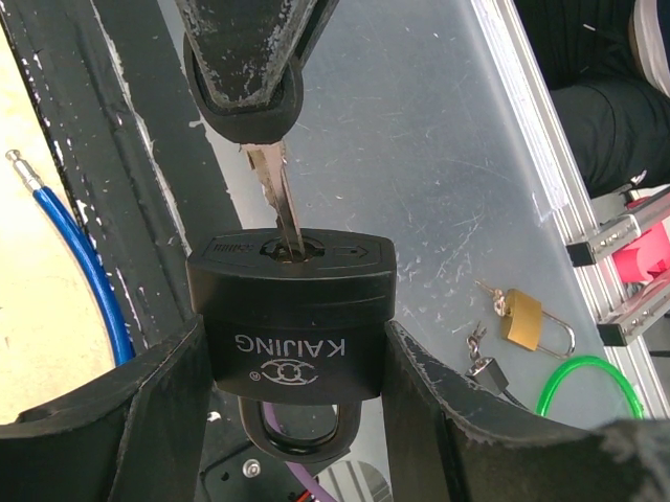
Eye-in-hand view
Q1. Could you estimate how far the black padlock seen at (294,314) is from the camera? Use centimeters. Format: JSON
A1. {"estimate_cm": 11.9}

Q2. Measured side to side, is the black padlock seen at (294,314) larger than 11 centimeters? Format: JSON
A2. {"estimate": false}

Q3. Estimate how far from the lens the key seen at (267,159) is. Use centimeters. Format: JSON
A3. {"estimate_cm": 10.8}

